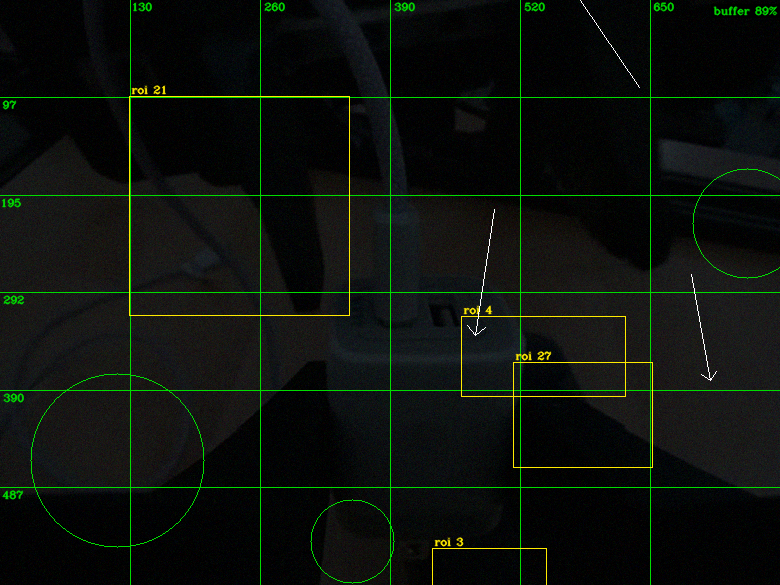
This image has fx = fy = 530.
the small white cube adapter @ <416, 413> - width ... 0.028 m
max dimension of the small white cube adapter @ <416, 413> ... 0.045 m
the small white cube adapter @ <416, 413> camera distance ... 0.079 m
